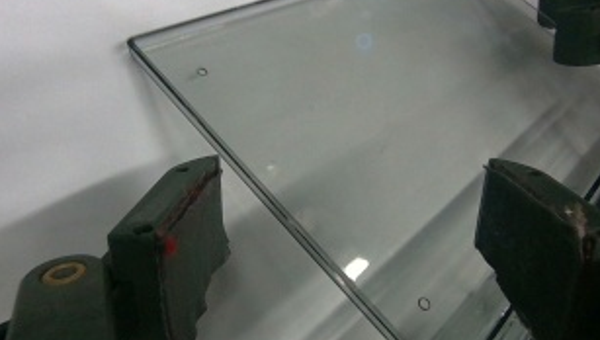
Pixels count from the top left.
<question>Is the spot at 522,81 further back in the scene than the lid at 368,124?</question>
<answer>yes</answer>
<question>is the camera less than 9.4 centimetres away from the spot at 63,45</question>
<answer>no</answer>
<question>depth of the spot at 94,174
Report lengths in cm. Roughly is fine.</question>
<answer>11 centimetres</answer>
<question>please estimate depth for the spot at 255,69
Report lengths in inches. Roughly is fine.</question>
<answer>6 inches</answer>
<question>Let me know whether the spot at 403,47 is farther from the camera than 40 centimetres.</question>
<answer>no</answer>
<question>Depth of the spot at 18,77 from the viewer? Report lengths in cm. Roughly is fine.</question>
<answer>11 centimetres</answer>
